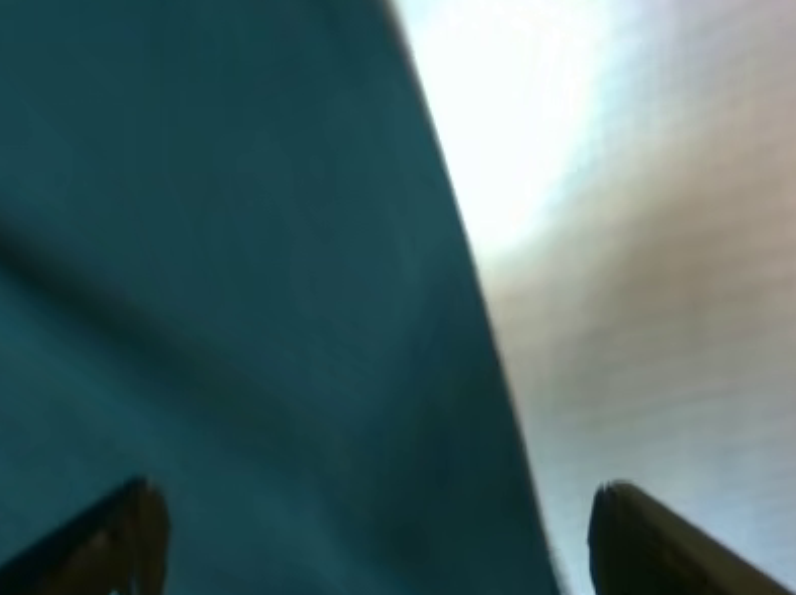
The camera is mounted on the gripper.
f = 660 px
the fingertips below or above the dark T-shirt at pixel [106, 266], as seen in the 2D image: below
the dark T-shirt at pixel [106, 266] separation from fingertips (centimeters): 16
